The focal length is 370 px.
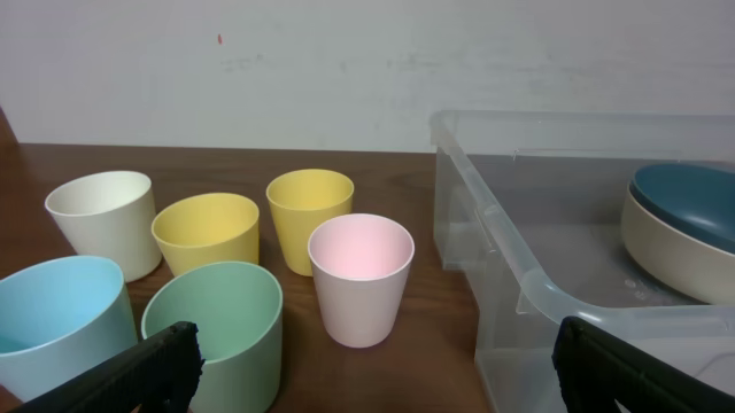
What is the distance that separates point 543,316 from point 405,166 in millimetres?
416

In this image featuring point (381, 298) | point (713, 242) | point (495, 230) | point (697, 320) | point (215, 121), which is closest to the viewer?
point (697, 320)

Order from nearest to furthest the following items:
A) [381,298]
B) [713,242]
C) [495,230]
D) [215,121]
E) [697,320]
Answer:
[697,320]
[495,230]
[381,298]
[713,242]
[215,121]

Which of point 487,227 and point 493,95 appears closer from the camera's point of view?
point 487,227

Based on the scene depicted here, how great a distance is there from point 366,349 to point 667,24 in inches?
22.91

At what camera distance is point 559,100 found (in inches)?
21.84

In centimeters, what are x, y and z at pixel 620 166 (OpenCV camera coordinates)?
(26.7, -4.3, 39.3)

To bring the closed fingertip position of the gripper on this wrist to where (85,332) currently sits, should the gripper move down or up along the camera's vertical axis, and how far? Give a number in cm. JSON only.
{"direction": "down", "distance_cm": 3.4}

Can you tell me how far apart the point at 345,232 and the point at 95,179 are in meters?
0.24

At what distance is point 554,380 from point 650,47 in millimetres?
617

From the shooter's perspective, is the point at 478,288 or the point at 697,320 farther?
the point at 478,288

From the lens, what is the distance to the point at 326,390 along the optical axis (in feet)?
0.84

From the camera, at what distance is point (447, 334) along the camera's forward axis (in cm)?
30.2

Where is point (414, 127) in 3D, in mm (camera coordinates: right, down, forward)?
(69, -124, 579)

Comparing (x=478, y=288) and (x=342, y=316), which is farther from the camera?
(x=478, y=288)

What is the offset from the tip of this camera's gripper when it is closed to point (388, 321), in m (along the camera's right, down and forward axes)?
(0.015, 0.052, 0.185)

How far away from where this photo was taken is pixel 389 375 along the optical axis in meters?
0.27

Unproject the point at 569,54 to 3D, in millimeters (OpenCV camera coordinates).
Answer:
(280, -216, 521)

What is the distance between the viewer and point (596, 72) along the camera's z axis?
0.53 metres

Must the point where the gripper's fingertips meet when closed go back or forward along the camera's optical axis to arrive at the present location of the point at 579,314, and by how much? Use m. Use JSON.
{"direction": "forward", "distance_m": 0.052}

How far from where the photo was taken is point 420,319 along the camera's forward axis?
0.31m

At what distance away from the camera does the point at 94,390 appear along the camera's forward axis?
0.06 meters

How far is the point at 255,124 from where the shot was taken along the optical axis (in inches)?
22.74

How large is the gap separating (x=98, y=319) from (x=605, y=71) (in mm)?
644

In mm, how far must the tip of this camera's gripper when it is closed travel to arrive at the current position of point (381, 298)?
159

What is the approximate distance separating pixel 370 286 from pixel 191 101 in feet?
1.54

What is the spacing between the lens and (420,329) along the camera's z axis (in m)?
0.30
